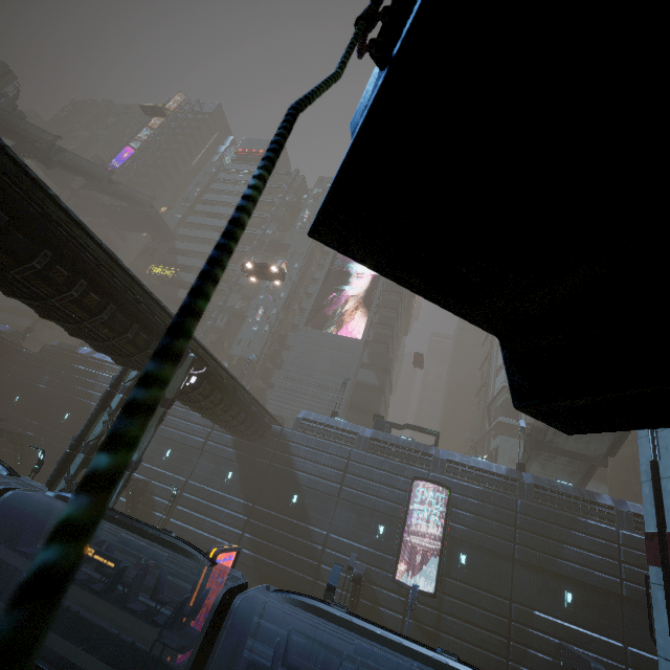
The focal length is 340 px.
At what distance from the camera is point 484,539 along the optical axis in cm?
2230

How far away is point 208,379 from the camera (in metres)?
18.4

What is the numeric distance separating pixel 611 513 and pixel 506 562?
8178mm

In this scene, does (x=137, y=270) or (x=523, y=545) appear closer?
(x=523, y=545)

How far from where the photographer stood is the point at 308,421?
93.6ft

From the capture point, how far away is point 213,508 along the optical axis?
1004 inches

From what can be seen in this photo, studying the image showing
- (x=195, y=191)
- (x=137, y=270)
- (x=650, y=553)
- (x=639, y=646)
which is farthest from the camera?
(x=195, y=191)

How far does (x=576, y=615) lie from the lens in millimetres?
20047

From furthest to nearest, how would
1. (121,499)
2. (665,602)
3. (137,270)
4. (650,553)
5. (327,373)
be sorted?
(137,270), (327,373), (121,499), (650,553), (665,602)

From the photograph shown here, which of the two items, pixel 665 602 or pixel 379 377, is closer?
pixel 665 602

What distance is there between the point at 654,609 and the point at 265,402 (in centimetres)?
3872

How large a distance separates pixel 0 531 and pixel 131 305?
8.10m

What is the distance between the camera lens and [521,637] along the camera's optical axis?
1972cm

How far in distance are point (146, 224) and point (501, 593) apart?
6462cm

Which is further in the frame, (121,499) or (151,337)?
(121,499)

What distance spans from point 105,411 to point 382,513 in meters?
18.7

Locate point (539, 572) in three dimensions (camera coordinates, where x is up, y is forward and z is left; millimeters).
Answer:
(-15041, 21250, -12982)

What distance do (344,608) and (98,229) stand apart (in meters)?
76.4

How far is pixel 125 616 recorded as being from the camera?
8375 mm

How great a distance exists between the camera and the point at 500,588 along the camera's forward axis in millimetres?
21094

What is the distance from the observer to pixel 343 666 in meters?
19.3

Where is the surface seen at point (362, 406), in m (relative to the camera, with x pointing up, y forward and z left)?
(-9.10, 42.50, -3.52)

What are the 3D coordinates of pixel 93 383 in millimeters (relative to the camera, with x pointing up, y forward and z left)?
(-4736, 32594, 23478)
